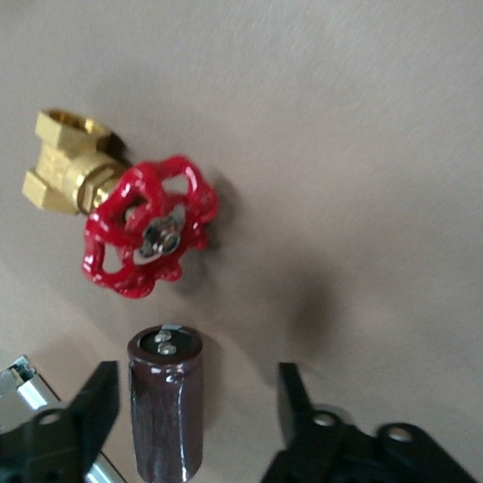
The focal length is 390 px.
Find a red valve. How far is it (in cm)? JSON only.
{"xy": [165, 225], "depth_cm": 12.0}
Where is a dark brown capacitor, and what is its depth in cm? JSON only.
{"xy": [165, 352], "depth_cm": 14.8}
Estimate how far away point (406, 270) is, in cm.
13.1
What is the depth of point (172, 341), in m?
0.16
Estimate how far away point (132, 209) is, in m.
0.11
